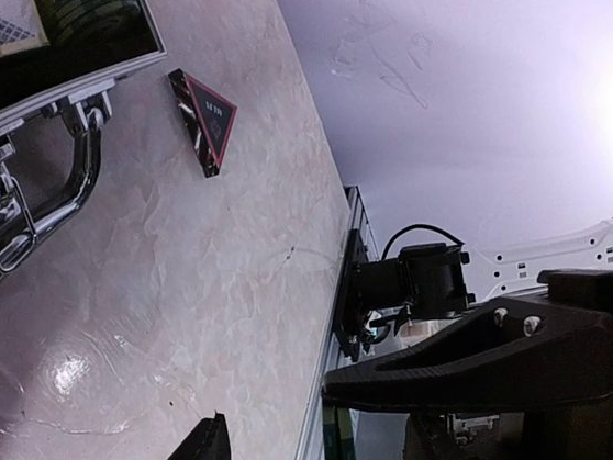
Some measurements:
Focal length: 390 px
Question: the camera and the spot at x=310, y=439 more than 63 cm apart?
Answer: No

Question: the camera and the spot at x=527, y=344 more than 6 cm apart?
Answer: Yes

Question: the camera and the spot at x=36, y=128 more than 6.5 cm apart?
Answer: Yes

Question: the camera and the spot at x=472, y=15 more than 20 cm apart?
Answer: Yes

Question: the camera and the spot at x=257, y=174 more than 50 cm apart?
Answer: No

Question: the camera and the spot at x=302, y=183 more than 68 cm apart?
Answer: No

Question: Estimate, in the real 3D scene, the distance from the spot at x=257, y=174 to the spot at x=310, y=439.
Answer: Approximately 22.5 cm

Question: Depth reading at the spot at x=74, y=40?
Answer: Approximately 10.9 cm

